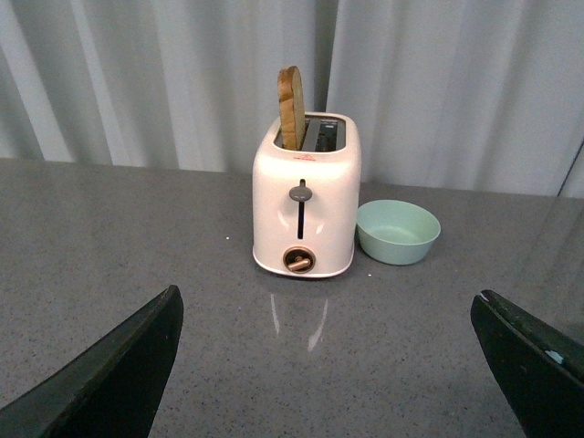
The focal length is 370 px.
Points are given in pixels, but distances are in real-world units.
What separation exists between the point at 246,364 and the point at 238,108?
49.9 centimetres

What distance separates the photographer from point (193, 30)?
60.9 cm

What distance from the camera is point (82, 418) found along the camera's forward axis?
0.061m

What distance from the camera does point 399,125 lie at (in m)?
0.674

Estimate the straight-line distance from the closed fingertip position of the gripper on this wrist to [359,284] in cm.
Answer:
38.5

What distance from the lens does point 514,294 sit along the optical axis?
0.460 m

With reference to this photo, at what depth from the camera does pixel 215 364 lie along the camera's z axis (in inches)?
14.33

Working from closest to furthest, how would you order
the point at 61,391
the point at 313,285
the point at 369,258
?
the point at 61,391
the point at 313,285
the point at 369,258

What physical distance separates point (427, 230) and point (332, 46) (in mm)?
340

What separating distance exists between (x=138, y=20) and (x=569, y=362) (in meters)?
0.743

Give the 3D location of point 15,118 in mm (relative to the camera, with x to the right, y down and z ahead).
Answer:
(-583, -224, 761)

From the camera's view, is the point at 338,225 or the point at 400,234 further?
the point at 400,234

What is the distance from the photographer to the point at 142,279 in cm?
47.3

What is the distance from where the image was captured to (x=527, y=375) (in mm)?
80

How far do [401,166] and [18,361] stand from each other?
0.662 meters

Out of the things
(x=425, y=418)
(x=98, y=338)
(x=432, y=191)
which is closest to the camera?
(x=425, y=418)

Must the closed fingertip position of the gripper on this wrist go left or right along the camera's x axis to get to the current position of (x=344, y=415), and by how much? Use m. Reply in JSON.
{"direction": "right", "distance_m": 0.038}

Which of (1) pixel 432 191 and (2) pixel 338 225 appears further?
(1) pixel 432 191

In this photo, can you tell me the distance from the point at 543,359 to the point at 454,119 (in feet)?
2.198

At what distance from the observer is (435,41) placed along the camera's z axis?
22.93 inches

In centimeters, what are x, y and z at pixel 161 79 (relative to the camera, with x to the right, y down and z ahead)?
(-24.4, -27.0, 67.7)

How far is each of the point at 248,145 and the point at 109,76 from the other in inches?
11.07

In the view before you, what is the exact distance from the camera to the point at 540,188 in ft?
2.340

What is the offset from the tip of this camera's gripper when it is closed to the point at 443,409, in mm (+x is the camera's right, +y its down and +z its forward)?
(128, 146, 224)

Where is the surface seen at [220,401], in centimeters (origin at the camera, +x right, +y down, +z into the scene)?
(-6.5, 16.1, 33.1)

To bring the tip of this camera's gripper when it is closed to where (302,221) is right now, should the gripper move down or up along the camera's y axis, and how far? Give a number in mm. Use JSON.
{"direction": "up", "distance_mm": 25}
